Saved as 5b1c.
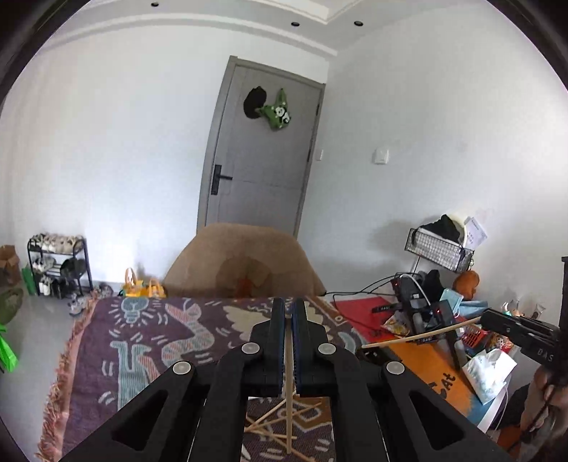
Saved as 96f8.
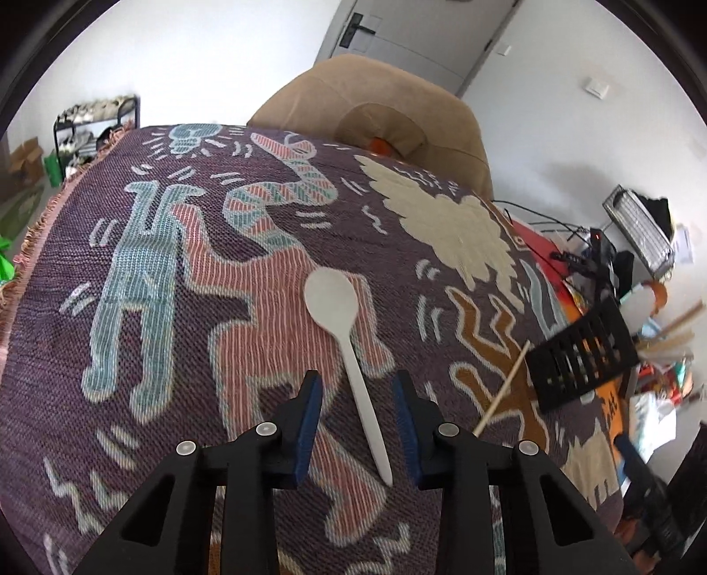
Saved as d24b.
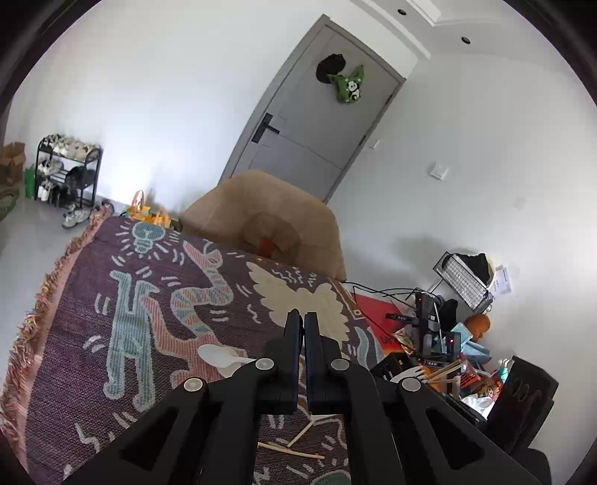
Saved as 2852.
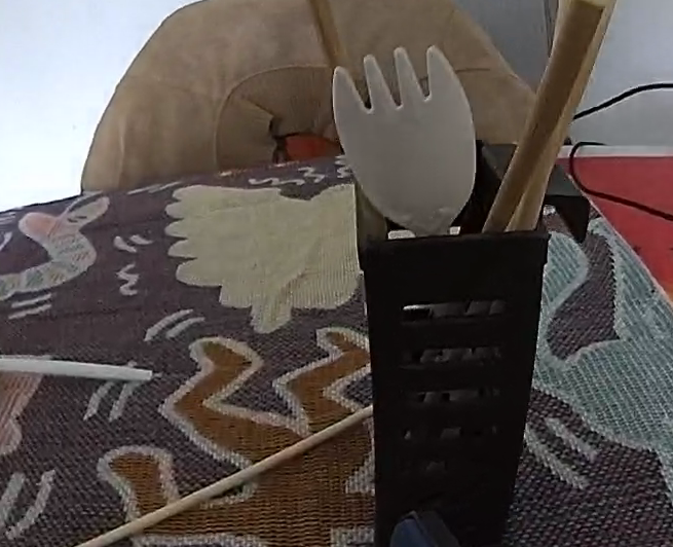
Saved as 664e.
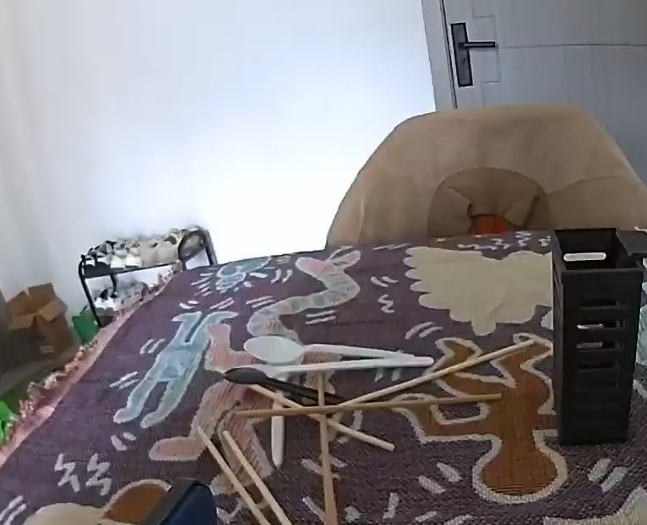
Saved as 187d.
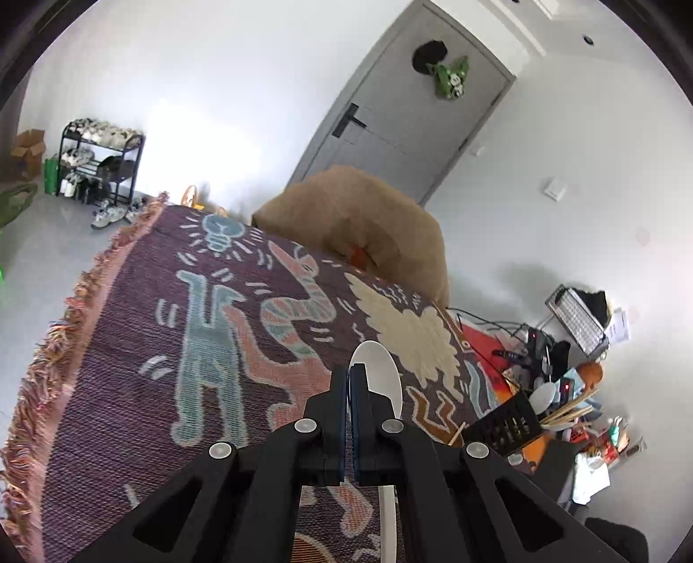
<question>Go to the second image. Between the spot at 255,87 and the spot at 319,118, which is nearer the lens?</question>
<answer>the spot at 319,118</answer>
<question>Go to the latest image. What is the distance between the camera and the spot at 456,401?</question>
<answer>41 cm</answer>
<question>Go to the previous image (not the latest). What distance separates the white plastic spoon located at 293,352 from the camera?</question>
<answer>46 cm</answer>
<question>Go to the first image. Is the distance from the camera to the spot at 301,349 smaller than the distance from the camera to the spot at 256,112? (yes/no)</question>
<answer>yes</answer>
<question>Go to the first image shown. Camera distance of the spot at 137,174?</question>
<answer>137 cm</answer>
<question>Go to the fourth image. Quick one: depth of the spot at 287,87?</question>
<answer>73 cm</answer>
